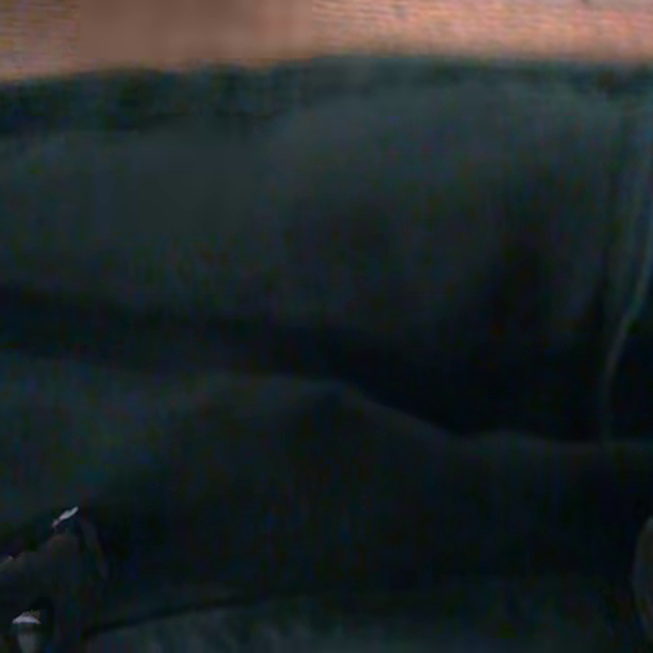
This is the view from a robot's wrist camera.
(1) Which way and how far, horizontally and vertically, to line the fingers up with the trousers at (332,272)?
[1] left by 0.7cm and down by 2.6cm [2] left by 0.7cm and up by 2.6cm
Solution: [2] left by 0.7cm and up by 2.6cm
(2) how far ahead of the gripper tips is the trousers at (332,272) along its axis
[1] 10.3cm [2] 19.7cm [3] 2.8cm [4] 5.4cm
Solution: [4] 5.4cm
